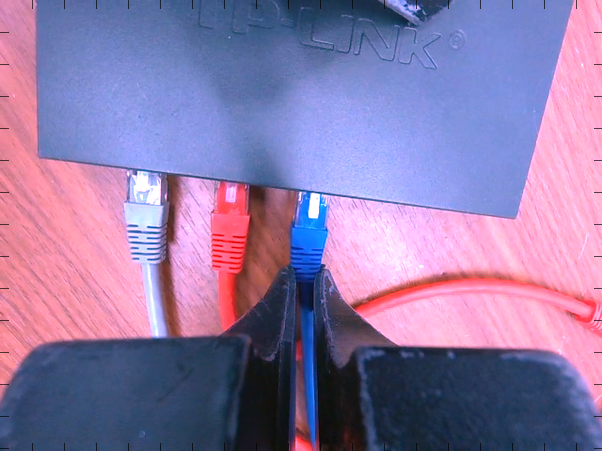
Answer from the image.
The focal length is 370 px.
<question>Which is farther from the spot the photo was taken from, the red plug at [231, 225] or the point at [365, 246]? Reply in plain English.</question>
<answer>The point at [365, 246], it's more distant.</answer>
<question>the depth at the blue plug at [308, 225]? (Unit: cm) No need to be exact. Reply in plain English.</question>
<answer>It's roughly 13 cm from the lens.</answer>
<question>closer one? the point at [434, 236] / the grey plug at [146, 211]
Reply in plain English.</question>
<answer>The grey plug at [146, 211] is in front.</answer>
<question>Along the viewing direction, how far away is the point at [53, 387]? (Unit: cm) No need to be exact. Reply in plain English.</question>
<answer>Its depth is about 3 cm.</answer>
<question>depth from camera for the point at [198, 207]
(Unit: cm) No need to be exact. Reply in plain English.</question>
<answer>I'd say 14 cm.</answer>
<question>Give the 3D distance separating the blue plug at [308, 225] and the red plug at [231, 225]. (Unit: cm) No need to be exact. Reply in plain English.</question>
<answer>Approximately 3 cm.</answer>
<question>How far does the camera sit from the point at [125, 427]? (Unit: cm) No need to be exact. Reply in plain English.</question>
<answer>3 cm or so.</answer>
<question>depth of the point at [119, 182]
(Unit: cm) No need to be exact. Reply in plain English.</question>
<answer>It's 14 cm away.</answer>
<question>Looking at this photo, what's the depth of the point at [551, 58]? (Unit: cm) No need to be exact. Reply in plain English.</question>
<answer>Its depth is about 12 cm.</answer>
